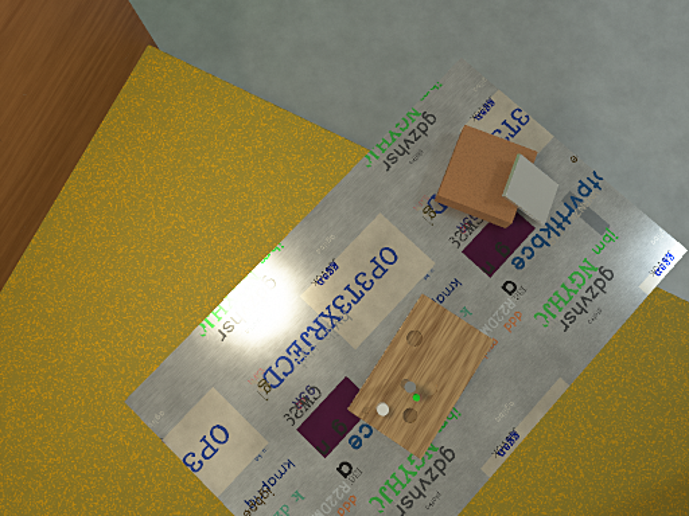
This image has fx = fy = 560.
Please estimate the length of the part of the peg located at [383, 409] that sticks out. 1.7 cm
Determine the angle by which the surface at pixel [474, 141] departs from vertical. 90°
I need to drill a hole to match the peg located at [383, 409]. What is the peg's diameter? 1.4 cm
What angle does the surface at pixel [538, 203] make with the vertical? 55°
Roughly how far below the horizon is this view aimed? 81°
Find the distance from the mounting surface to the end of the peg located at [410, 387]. 4.9 cm
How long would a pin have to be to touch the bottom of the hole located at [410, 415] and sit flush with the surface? 1.0 cm
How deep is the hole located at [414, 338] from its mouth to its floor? 0.8 cm
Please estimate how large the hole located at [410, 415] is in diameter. 1.8 cm
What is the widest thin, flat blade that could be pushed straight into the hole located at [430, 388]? 1.8 cm
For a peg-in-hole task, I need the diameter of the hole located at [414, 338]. 2.0 cm
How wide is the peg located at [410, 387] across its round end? 1.3 cm
